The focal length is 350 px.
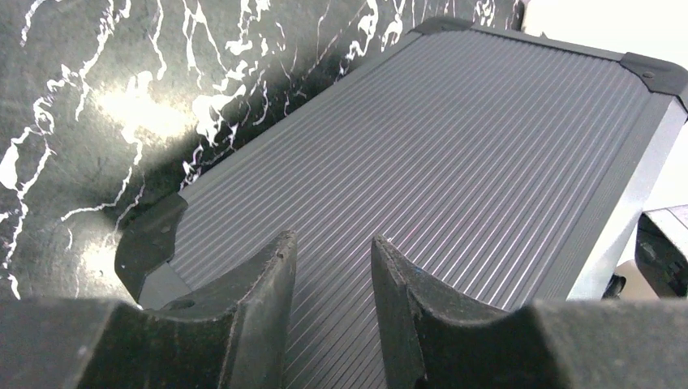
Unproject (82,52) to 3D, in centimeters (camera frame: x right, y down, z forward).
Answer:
(-16.8, -9.6, 22.8)

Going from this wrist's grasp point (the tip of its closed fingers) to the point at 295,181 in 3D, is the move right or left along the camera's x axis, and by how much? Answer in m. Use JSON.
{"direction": "left", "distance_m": 0.026}

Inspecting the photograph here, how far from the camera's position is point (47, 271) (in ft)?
0.77

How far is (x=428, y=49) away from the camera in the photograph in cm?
31.2

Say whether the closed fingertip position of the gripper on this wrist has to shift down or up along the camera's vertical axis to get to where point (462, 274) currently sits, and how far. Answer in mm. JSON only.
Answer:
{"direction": "down", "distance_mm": 21}

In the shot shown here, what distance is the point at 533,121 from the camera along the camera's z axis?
0.767 ft

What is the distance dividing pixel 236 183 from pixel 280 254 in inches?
5.66

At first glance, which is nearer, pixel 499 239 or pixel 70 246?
pixel 499 239

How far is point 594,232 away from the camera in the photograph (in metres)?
0.17

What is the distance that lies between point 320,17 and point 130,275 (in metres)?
0.28

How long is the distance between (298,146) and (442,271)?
13.7cm

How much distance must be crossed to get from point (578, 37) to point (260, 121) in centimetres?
64.0

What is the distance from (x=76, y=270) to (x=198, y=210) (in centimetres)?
10.2

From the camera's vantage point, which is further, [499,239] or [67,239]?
[67,239]

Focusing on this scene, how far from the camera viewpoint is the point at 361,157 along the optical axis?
240 mm

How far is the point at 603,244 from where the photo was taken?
17.2 centimetres

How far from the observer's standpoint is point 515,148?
222 mm

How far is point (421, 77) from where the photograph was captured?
0.29 metres

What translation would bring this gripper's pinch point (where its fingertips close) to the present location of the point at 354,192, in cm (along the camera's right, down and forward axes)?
(1.3, -2.1, 7.2)

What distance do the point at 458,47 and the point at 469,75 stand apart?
4.5 centimetres

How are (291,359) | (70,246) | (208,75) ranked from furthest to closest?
(208,75)
(70,246)
(291,359)

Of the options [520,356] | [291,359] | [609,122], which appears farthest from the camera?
[609,122]

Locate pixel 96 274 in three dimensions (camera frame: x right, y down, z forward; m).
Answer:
(-0.176, 0.056, 0.253)

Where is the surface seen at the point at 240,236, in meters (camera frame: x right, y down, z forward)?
(-0.059, 0.023, 0.213)

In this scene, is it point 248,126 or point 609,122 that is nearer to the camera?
point 609,122

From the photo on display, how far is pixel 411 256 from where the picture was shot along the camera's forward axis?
7.39 inches

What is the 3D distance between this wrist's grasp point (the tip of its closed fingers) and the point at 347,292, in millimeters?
42
